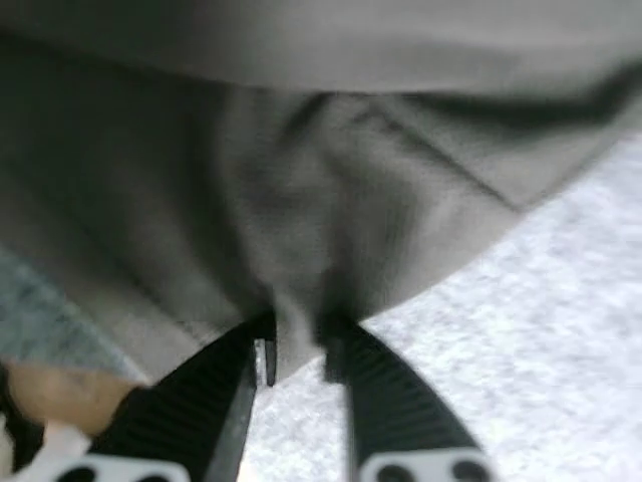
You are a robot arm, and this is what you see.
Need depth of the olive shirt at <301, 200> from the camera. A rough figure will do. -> Approximately 10 centimeters.
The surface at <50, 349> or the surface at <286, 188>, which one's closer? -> The surface at <286, 188>.
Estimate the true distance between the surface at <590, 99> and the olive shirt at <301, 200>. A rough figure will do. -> Approximately 7 centimeters.
